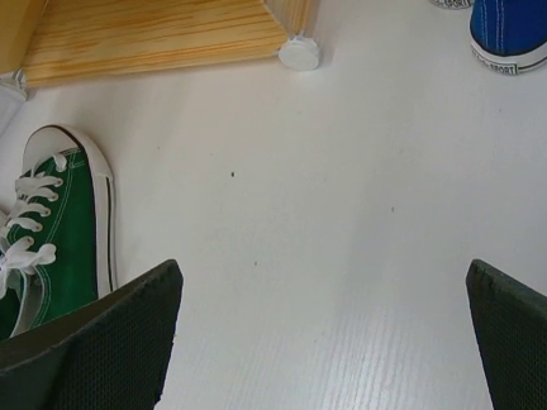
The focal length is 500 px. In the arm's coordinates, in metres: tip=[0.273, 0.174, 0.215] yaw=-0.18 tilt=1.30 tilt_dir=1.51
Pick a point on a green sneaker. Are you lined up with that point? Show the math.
Green sneaker: pixel (56, 241)
Where the gripper would land if lowered straight down: (449, 350)
Offset right in the image ≈ -0.319 m
Offset up in the image ≈ 0.105 m
Image right, in the arm's axes = (cos(yaw), sin(yaw)) = (cos(-0.18), sin(-0.18)) = (0.984, -0.179)
Image up, in the arm's axes = (-sin(yaw), cos(yaw)) = (0.179, 0.984)
Move = offset right * image right + offset up * image up = -0.319 * (0.984, -0.179) + 0.105 * (0.179, 0.984) = (-0.295, 0.160) m
New position = tip + move = (0.273, 0.174) + (-0.295, 0.160) = (-0.022, 0.334) m
Length of the move = sqrt((-0.295)^2 + 0.160^2) = 0.336 m
Lined up (within 0.02 m)? 0.336 >= 0.02, so no
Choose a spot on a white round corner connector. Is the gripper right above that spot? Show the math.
White round corner connector: pixel (300, 53)
Where the gripper would land if lowered straight down: (449, 350)
Offset right in the image ≈ -0.096 m
Offset up in the image ≈ 0.254 m
Image right, in the arm's axes = (cos(yaw), sin(yaw)) = (cos(-0.18), sin(-0.18)) = (0.984, -0.179)
Image up, in the arm's axes = (-sin(yaw), cos(yaw)) = (0.179, 0.984)
Move = offset right * image right + offset up * image up = -0.096 * (0.984, -0.179) + 0.254 * (0.179, 0.984) = (-0.049, 0.267) m
New position = tip + move = (0.273, 0.174) + (-0.049, 0.267) = (0.224, 0.441) m
Length of the move = sqrt((-0.049)^2 + 0.267^2) = 0.271 m
Lined up (within 0.02 m)? 0.271 >= 0.02, so no
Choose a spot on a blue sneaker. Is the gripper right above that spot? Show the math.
Blue sneaker: pixel (531, 3)
Where the gripper would land if lowered straight down: (449, 350)
Offset right in the image ≈ 0.088 m
Offset up in the image ≈ 0.208 m
Image right, in the arm's axes = (cos(yaw), sin(yaw)) = (cos(-0.18), sin(-0.18)) = (0.984, -0.179)
Image up, in the arm's axes = (-sin(yaw), cos(yaw)) = (0.179, 0.984)
Move = offset right * image right + offset up * image up = 0.088 * (0.984, -0.179) + 0.208 * (0.179, 0.984) = (0.124, 0.189) m
New position = tip + move = (0.273, 0.174) + (0.124, 0.189) = (0.397, 0.363) m
Length of the move = sqrt(0.124^2 + 0.189^2) = 0.226 m
Lined up (within 0.02 m)? 0.226 >= 0.02, so no
